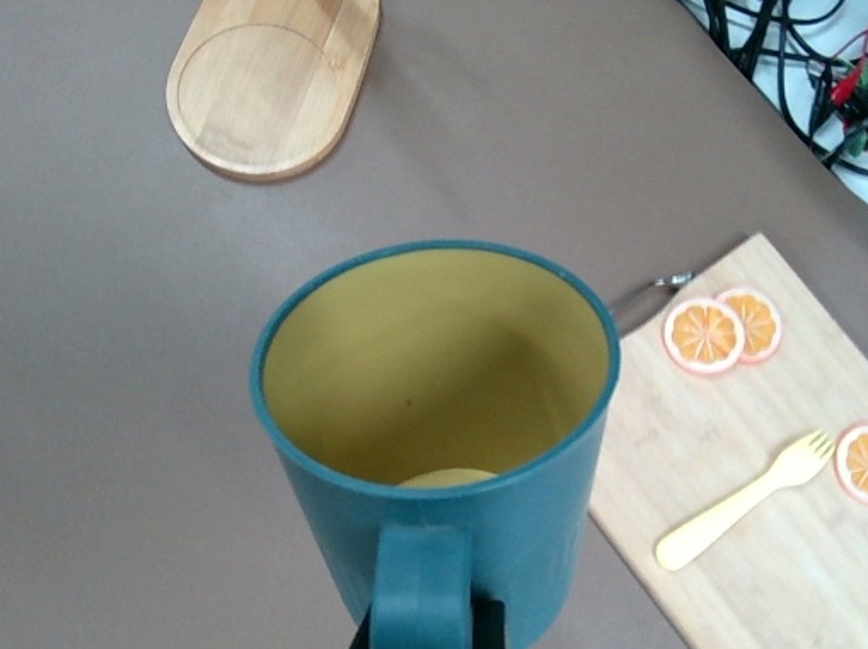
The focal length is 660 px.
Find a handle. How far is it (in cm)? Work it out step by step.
Position in the image: (688, 539)
Endpoints: (660, 561), (771, 478)
Span in the image = √((771 - 660)² + (561 - 478)²) = 139 px
Physical span ≈ 10.1 cm
Distance from the camera = focal length · physical span / span in the image = 660 · 10.1 / 139 = 48.0 cm
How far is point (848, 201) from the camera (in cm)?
53.2
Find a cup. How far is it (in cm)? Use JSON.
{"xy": [434, 380], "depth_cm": 18.9}
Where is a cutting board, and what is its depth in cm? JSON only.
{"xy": [833, 603], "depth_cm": 46.2}
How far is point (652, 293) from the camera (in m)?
0.50
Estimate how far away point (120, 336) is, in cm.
47.1
